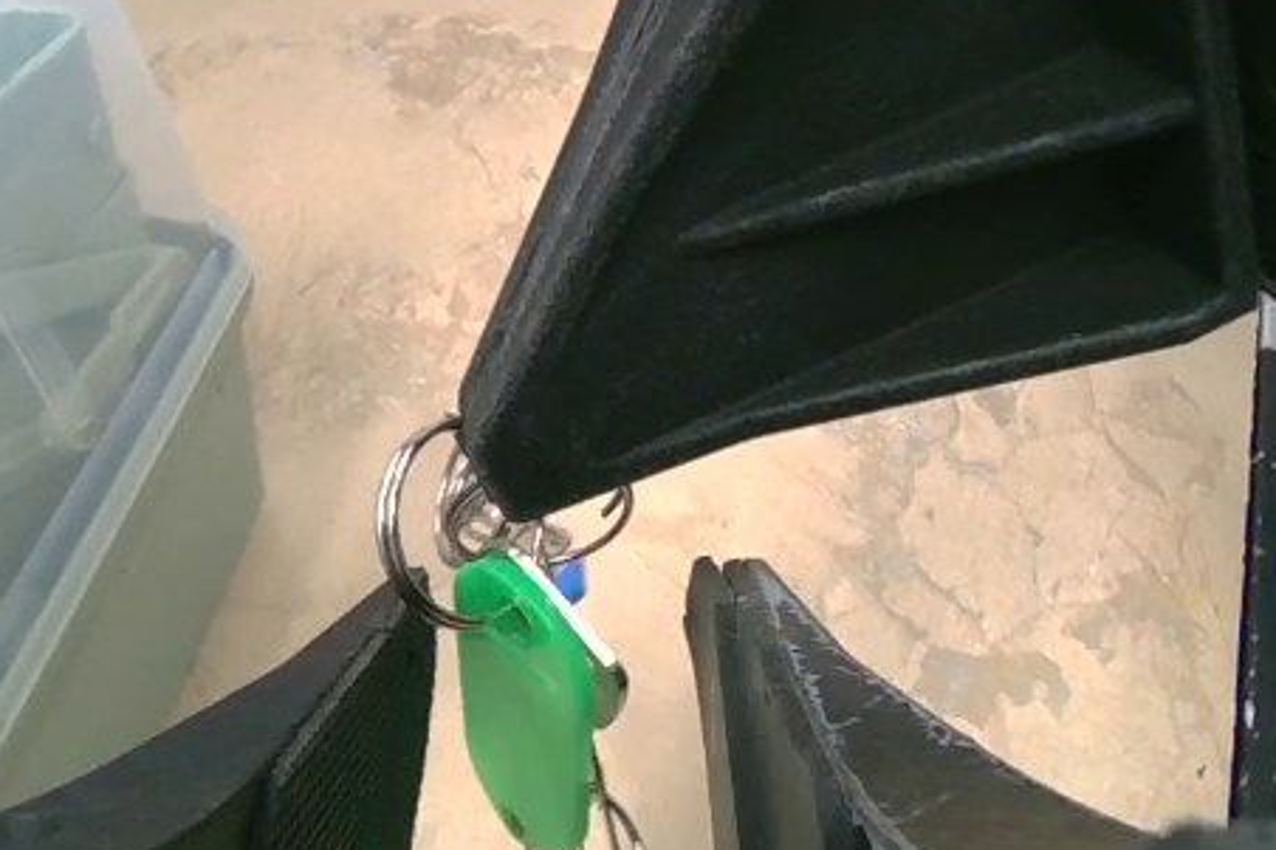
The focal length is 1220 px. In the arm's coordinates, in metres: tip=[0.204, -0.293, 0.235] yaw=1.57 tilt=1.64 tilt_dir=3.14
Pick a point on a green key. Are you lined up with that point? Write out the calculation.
Green key: pixel (526, 659)
Where the gripper would land, going straight down: (582, 579)
Gap right in the image ≈ -0.006 m
Gap up in the image ≈ -0.010 m
Image right, in the arm's axes = (cos(yaw), sin(yaw)) = (cos(1.57), sin(1.57)) = (0.001, 1.000)
Image up, in the arm's axes = (-sin(yaw), cos(yaw)) = (-1.000, 0.001)
Move = gap right × image right + gap up × image up = -0.006 × (0.001, 1.000) + (-0.010) × (-1.000, 0.001) = (0.010, -0.006) m
New position = tip + move = (0.204, -0.293) + (0.010, -0.006) = (0.214, -0.299) m
Length of the move = √(0.010² + (-0.006)²) = 0.012 m
Lined up (within 0.02 m)? 0.012 < 0.02, so yes
